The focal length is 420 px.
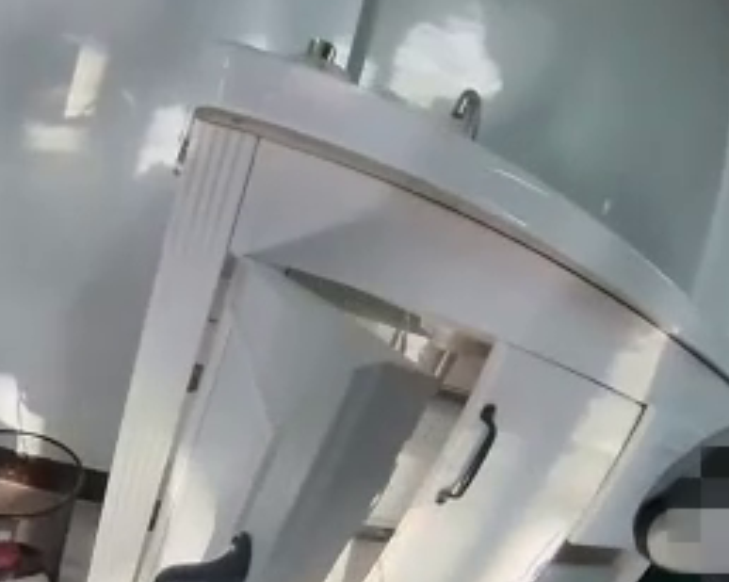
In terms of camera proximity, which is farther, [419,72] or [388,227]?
[419,72]

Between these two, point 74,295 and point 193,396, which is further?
point 74,295

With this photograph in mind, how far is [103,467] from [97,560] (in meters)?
0.51

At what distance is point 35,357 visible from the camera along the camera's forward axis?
0.66 metres

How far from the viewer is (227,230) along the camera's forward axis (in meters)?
0.33

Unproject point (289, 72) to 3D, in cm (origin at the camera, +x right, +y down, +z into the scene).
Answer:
(-4.1, -15.2, 29.5)

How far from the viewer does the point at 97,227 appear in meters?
0.68

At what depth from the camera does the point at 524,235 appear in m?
0.42

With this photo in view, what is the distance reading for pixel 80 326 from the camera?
2.259ft

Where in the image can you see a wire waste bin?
(12, 521)

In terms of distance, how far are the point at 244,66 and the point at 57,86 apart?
60.0 cm

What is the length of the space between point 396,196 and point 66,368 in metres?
0.70

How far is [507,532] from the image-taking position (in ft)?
1.80

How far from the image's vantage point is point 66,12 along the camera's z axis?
0.61 metres

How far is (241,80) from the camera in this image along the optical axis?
0.924 feet

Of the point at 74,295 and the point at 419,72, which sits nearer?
the point at 74,295

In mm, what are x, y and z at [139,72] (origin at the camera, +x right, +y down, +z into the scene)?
(-356, -414, 680)

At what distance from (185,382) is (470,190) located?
0.935ft
